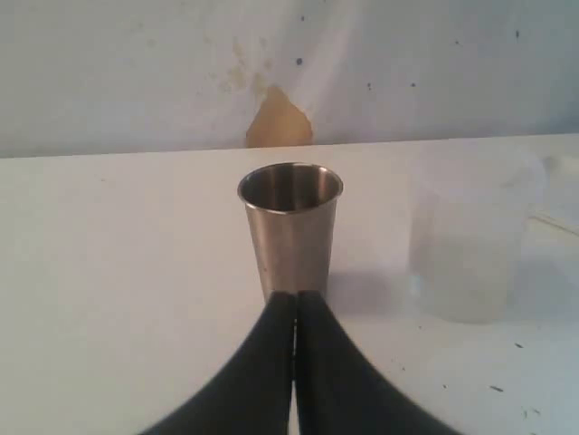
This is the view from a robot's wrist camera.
estimated 3D distance, the tumbler seen at 289,227 to the surface at 175,361: 14.3 cm
camera depth of the surface at 165,174: 65.7 cm
the surface at 326,268–the surface at 214,343 distance: 11.6 cm
